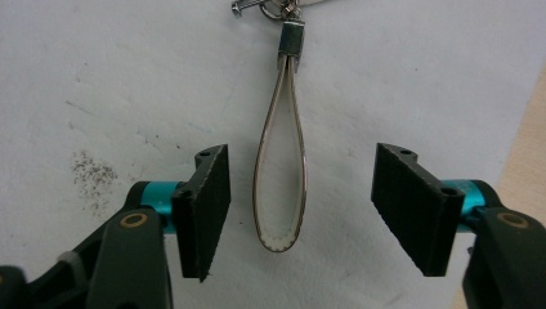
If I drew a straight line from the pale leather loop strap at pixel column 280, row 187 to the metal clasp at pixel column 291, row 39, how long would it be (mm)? Roughly 62 millimeters in a straight line.
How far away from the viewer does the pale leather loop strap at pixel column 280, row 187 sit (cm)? Approximately 11.9 centimeters.
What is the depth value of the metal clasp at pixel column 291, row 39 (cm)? About 11.6 centimeters from the camera.
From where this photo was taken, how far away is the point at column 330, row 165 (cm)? Depth: 12.0 centimeters.
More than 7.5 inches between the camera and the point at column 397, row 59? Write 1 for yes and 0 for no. 0
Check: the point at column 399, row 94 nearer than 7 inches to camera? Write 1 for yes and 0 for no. 1
